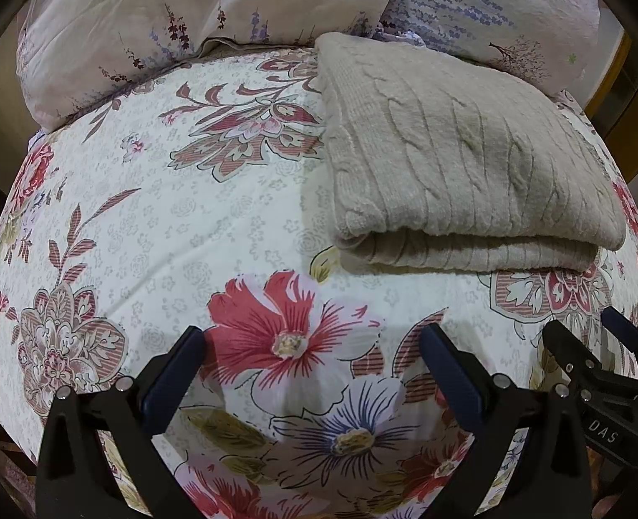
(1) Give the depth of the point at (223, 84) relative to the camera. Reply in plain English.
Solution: That's 165 millimeters.
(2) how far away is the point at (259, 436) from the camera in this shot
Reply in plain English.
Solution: Maybe 80 millimeters.
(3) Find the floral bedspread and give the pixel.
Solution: (147, 218)
